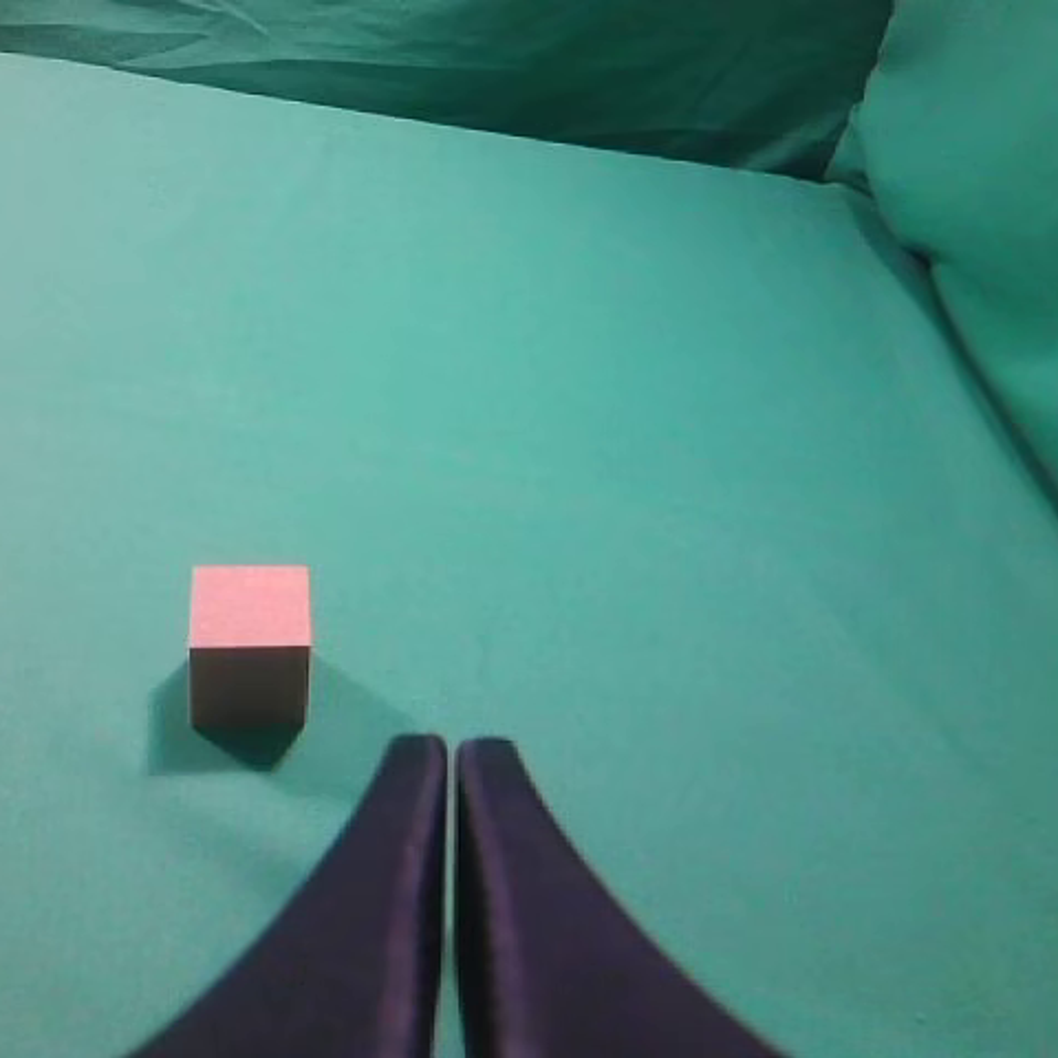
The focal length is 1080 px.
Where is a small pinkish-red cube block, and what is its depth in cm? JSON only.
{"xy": [250, 627], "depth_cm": 26.2}
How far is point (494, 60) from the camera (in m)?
0.56
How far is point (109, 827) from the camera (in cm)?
25.4
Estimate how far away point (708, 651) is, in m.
0.31
